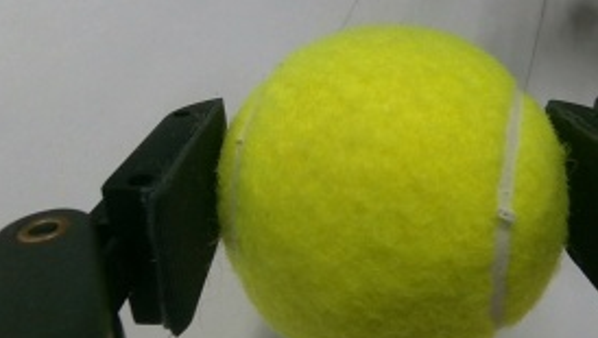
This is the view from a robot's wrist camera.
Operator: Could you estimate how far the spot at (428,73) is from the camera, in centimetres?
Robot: Looks like 6.4 centimetres.
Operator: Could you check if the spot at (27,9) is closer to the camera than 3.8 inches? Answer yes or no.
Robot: no
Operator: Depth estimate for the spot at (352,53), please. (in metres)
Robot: Looks like 0.068 metres.
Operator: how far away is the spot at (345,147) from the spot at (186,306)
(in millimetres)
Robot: I'd say 41 millimetres.
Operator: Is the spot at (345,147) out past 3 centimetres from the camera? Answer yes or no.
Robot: yes
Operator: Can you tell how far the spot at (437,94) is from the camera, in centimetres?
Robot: 6.1 centimetres.
